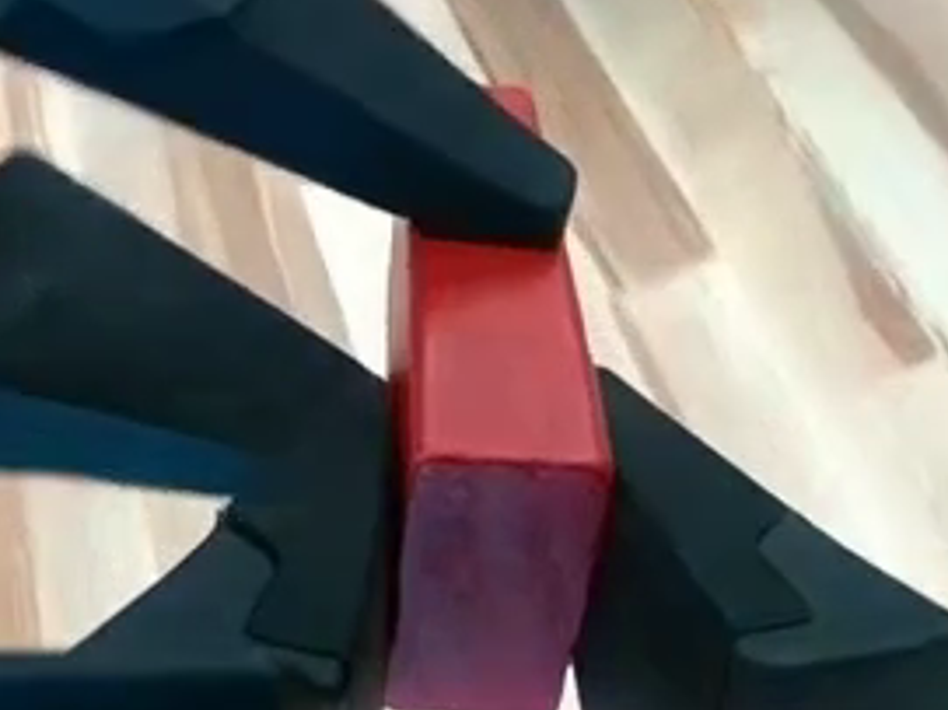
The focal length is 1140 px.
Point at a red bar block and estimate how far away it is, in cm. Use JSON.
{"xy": [498, 414], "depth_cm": 8.7}
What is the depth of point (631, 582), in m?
0.076
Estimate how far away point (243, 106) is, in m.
0.112
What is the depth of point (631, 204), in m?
0.420
